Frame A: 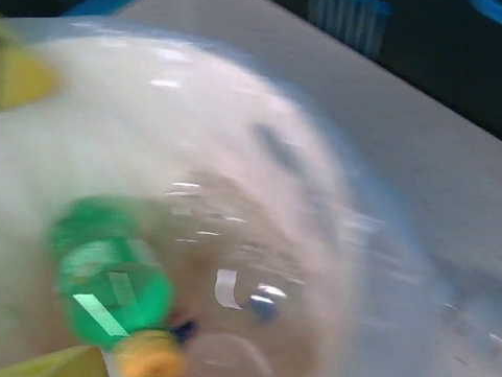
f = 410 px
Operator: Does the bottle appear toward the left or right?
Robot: left
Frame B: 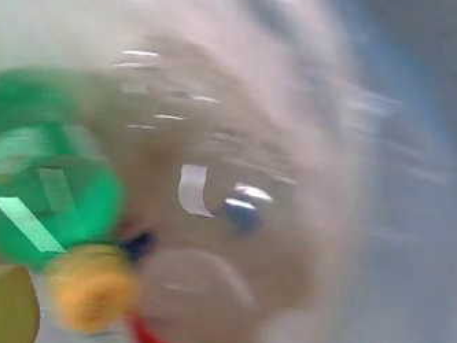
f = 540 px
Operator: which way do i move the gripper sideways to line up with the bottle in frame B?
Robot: left
